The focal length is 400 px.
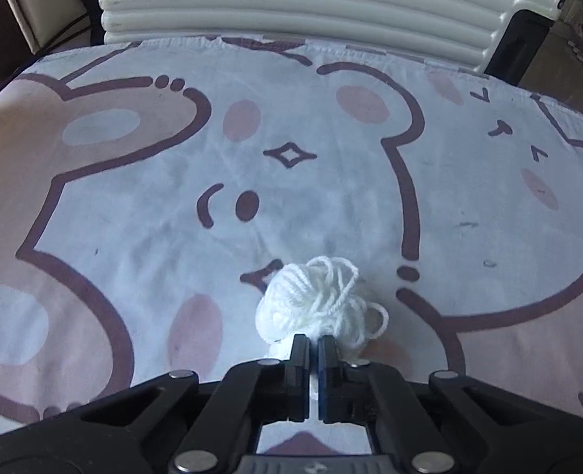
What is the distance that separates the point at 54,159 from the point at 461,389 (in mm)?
300

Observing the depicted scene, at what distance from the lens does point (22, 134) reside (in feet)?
0.908

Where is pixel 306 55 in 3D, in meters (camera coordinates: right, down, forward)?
(0.012, -0.171, 0.350)

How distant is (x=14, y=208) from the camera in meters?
0.236

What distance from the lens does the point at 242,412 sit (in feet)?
0.249

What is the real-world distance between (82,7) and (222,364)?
0.419 meters

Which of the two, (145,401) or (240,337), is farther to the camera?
(240,337)

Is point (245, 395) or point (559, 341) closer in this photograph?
point (245, 395)

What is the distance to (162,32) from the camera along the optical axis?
349 mm

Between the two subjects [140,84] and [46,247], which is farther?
[140,84]

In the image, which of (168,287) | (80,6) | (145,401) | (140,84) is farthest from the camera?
(80,6)

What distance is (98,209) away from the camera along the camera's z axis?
241mm

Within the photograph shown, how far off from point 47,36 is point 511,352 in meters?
0.515

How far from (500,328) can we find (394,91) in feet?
0.750

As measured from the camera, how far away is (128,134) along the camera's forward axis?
28.2 centimetres

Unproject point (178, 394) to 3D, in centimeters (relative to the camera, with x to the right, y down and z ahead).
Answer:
(-2.6, 3.5, 8.3)

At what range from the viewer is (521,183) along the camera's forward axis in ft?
1.001

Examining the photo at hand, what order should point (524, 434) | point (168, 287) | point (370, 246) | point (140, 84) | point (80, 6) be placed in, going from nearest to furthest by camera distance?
point (524, 434) < point (168, 287) < point (370, 246) < point (140, 84) < point (80, 6)

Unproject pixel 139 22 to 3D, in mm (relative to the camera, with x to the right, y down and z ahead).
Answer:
(-153, -212, 336)

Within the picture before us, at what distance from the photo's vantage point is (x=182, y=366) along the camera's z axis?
0.193 meters

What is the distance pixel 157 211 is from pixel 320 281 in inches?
5.18

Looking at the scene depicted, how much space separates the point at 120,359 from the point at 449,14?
16.12 inches

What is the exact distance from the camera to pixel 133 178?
0.258m
